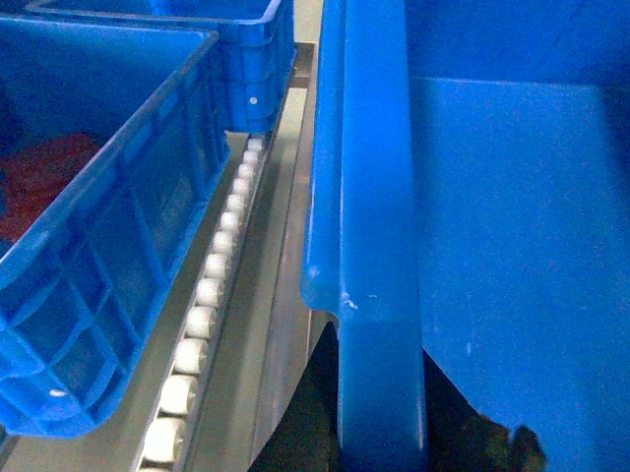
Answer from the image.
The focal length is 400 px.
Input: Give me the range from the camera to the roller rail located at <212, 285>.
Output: 40.5 centimeters
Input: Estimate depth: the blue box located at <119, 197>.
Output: 29.1 centimeters
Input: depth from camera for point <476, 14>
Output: 26.7 centimeters
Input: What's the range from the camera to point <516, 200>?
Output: 26.5 centimeters
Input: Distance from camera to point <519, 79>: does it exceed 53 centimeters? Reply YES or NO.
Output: NO
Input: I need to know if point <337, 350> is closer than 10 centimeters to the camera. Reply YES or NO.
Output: YES
